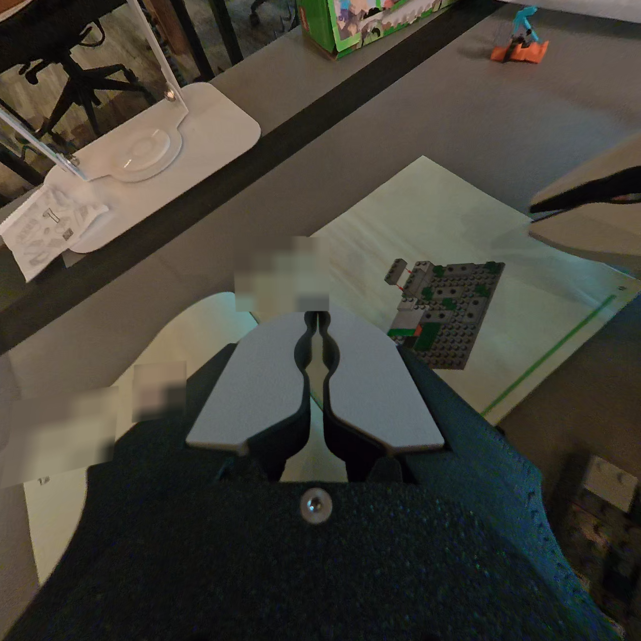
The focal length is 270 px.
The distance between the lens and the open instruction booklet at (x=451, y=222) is 20.3 centimetres.
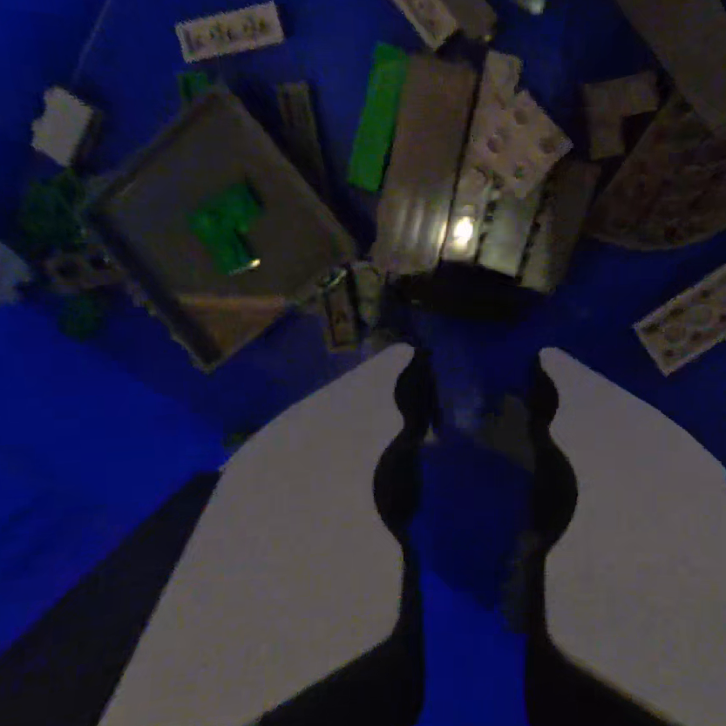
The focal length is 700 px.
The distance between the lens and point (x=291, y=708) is 6.5 centimetres.
